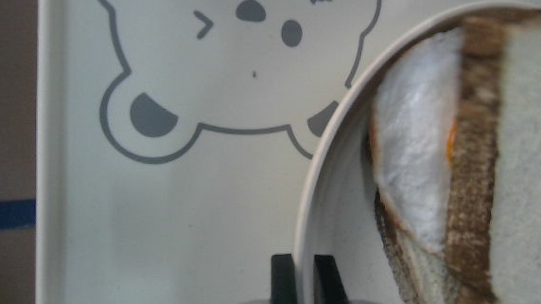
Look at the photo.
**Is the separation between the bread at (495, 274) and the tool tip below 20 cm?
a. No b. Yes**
b.

